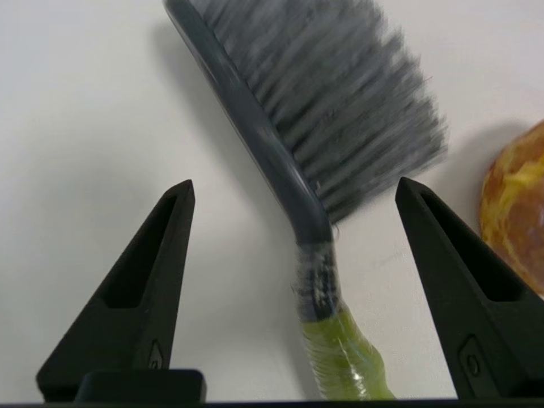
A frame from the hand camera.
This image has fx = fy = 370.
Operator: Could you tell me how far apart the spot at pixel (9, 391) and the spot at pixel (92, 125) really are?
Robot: 5.7 inches
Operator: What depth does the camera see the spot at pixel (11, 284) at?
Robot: 7.6 inches
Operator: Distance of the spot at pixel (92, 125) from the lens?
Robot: 8.0 inches
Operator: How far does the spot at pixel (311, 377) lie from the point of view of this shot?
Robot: 6.7 inches
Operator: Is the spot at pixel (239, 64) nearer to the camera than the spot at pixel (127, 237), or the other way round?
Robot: the spot at pixel (239, 64)
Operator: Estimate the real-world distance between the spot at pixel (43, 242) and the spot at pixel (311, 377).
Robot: 6.1 inches
